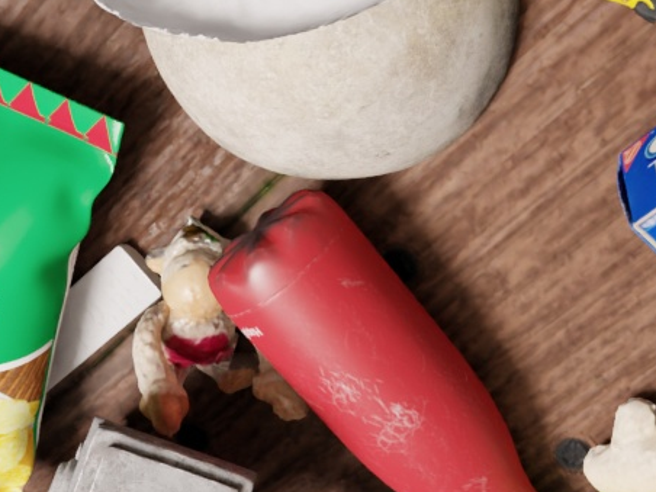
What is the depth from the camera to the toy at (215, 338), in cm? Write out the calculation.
Edges: (191, 217), (289, 421)
True span parallel to the image plane ≈ 11.4 cm
Apparent span = sqrt((289 - 191)^2 + (421 - 217)^2) = 226 px
Focal length ≈ 1330 px
Distance from the camera = focal length * true span / apparent span = 1330 * 11.4 / 226 = 67.1 cm
